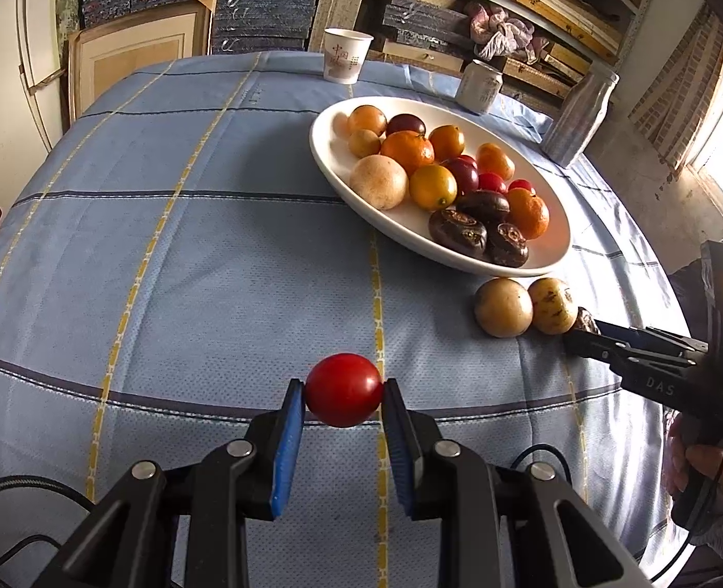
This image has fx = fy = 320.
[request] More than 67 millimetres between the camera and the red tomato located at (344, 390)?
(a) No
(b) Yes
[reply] b
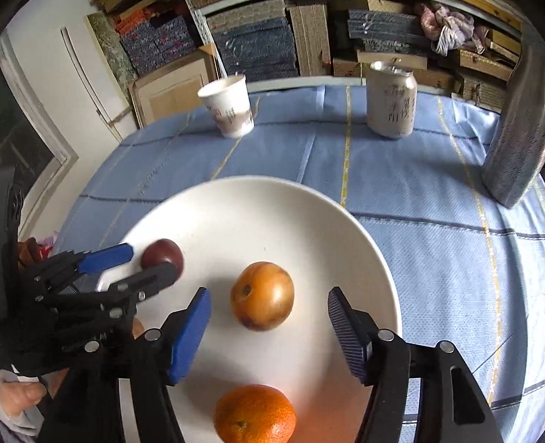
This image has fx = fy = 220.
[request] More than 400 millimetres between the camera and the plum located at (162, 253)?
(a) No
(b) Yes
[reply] a
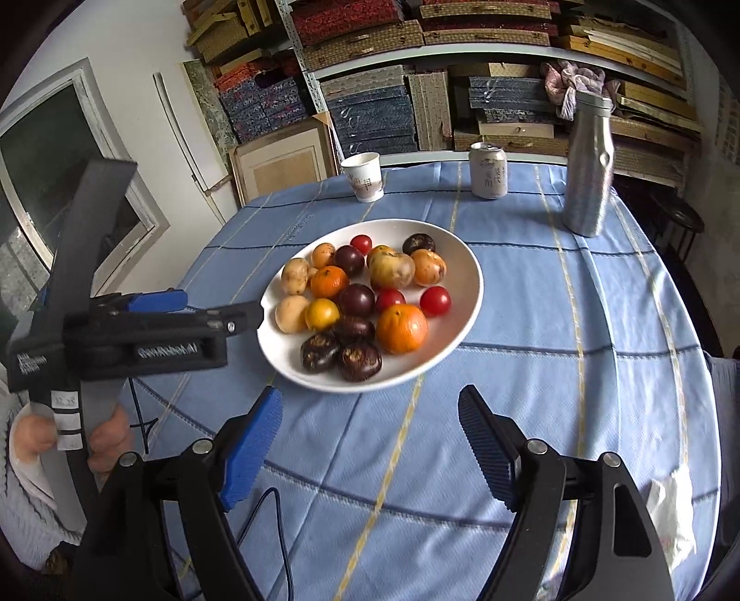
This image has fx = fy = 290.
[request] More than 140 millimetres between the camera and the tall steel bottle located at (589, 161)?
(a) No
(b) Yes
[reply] b
